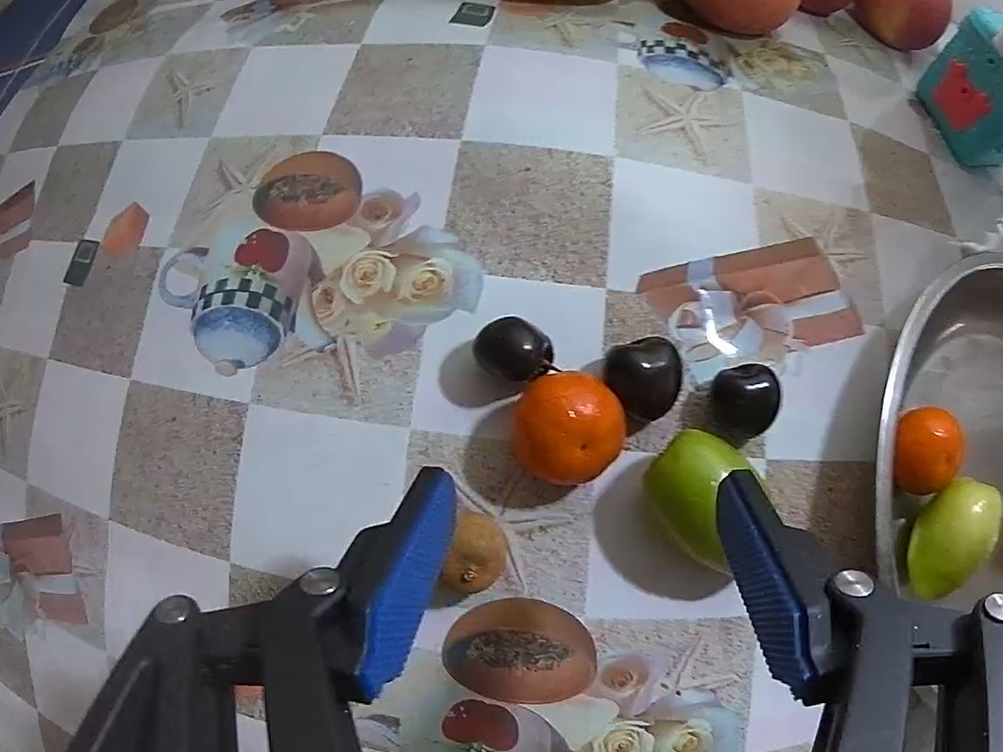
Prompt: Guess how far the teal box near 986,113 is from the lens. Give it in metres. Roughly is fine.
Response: 0.23 m

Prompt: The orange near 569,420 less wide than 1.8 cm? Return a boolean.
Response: false

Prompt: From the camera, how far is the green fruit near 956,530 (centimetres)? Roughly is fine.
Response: 16 cm

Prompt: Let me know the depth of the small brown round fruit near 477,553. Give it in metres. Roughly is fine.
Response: 0.15 m

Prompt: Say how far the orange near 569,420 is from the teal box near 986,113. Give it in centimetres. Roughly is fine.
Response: 30 cm

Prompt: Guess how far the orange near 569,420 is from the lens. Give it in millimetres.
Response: 156 mm

